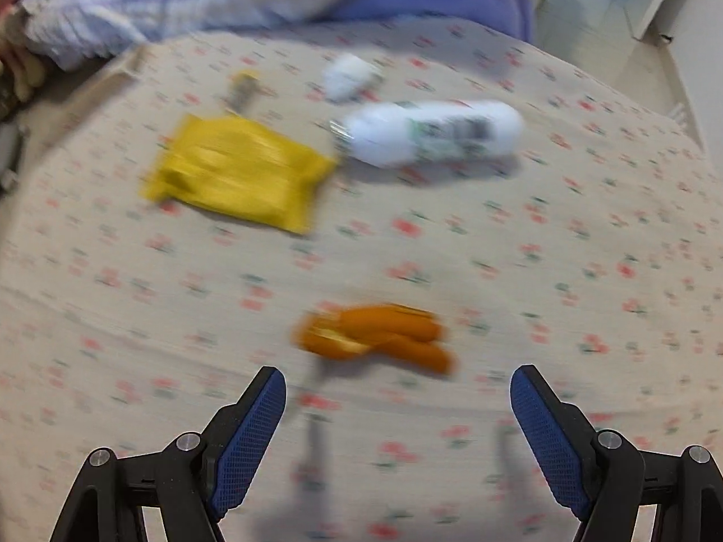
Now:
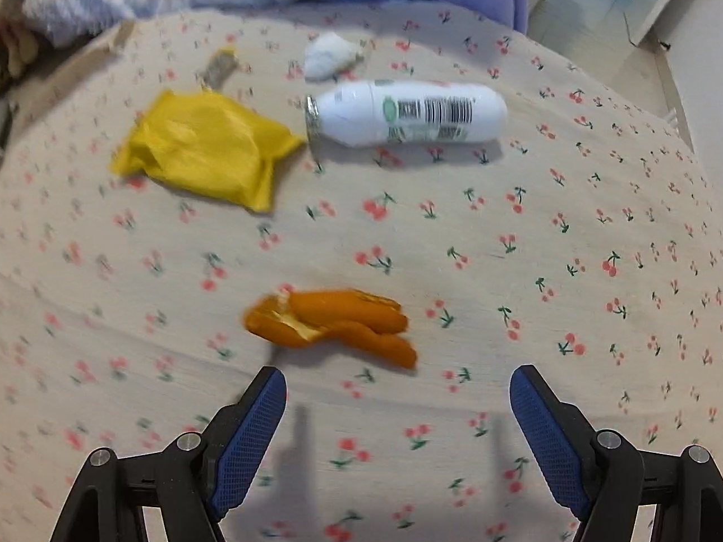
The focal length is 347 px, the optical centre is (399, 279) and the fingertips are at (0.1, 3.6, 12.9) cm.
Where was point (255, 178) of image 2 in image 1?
[288, 200]
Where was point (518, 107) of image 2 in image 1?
[532, 118]
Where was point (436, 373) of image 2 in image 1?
[469, 377]
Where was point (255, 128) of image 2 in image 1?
[283, 151]
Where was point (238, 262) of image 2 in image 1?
[278, 282]
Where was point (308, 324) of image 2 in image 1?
[349, 337]
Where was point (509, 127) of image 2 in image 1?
[524, 139]
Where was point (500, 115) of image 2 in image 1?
[517, 130]
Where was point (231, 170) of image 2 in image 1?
[264, 193]
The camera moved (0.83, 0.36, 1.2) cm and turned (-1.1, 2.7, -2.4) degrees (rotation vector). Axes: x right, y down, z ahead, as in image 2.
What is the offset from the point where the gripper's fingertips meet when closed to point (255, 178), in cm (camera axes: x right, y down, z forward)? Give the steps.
Match in image 1: (288, 200)
Lens distortion: too large to triangulate
Depth ≈ 16.0 cm
Right of the camera ≈ -7.3 cm
Down from the camera ≈ -5.1 cm
Offset = (right, down, depth) - fingertips = (-7.3, -5.1, 16.0) - (0.1, 3.6, 12.9) = (-7.4, -8.7, 3.1) cm
Between the fingers? no
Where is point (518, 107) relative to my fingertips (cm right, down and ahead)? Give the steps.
Match in image 1: (532, 118)
Lens distortion: too large to triangulate
Depth ≈ 22.6 cm
Right of the camera ≈ 8.9 cm
Down from the camera ≈ -12.9 cm
Offset = (right, down, depth) - fingertips = (8.9, -12.9, 22.6) - (0.1, 3.6, 12.9) = (8.8, -16.5, 9.7) cm
Between the fingers? no
